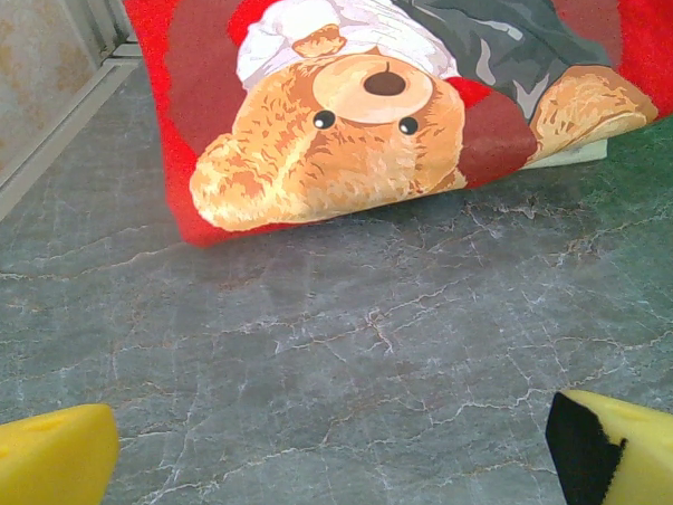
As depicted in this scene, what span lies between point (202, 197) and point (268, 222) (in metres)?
0.032

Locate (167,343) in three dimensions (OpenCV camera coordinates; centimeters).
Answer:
(-7.6, 4.1, 19.5)

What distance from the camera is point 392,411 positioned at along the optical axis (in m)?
0.172

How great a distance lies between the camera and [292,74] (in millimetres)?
214

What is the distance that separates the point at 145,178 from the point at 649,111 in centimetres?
26.7

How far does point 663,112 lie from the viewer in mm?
198

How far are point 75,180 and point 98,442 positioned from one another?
0.235 m

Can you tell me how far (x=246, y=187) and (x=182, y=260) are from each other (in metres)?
0.057

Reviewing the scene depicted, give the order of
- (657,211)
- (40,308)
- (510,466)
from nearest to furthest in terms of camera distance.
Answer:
(510,466), (40,308), (657,211)

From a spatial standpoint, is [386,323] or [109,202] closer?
[386,323]

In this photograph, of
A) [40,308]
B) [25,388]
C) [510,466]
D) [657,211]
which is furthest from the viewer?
[657,211]

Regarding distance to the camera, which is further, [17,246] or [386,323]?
[17,246]

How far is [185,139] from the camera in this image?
8.40 inches

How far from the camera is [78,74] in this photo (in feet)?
1.372

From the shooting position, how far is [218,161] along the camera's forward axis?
0.203 metres

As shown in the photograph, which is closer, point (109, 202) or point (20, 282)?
point (20, 282)

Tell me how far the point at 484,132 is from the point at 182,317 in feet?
0.531

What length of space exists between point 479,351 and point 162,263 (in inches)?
6.27

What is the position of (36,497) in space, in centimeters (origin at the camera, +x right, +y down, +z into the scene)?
(-4.8, 3.9, 6.8)

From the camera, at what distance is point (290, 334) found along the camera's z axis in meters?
0.196

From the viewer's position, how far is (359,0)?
243 mm

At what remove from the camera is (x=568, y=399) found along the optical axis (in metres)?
0.088

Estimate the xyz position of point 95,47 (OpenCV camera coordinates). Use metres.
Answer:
(-0.241, -0.204, 0.428)
